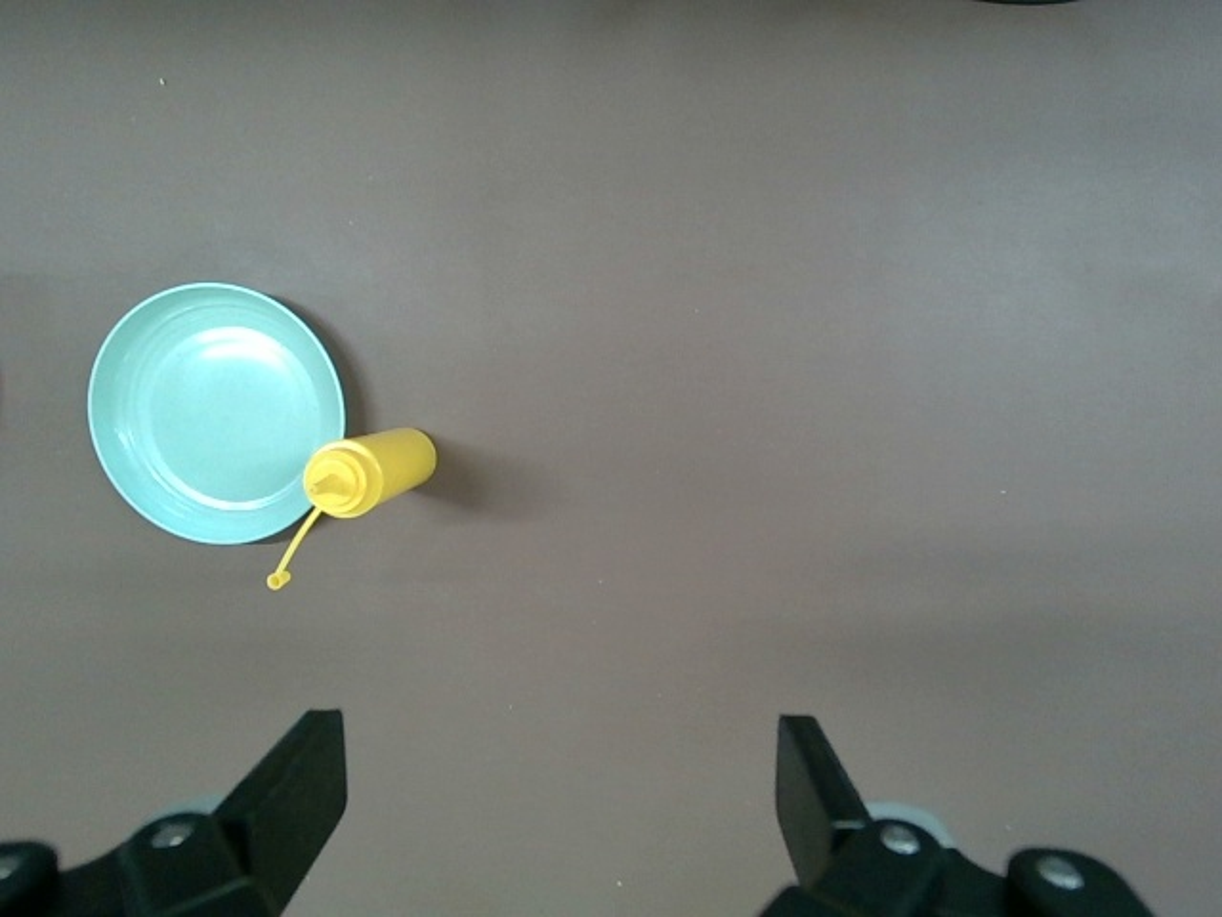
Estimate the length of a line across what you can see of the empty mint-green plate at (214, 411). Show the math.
Real span ≈ 20.1 cm
Opposite edges: (156, 526), (268, 297)
Span in the image = √((268 - 156)² + (526 - 297)²) = 255 px
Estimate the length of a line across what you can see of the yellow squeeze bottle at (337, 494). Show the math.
Real span ≈ 4.3 cm
Opposite edges: (312, 459), (354, 517)
Span in the image = √((354 - 312)² + (517 - 459)²) = 72 px
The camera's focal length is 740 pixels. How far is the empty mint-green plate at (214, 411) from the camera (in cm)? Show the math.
Depth = focal length · real span / span in the image = 740 · 20.1 / 255 = 58.3 cm
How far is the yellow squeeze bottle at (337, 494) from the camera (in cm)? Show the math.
Depth = focal length · real span / span in the image = 740 · 4.3 / 72 = 44.2 cm
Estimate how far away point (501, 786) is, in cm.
61.3
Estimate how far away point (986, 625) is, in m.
0.59
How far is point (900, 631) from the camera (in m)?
0.59
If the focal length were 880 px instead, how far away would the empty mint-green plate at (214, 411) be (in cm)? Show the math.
Depth = focal length · real span / span in the image = 880 · 20.1 / 255 = 69.4 cm
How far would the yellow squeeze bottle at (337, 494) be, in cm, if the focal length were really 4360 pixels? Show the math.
Depth = focal length · real span / span in the image = 4360 · 4.3 / 72 = 260.4 cm
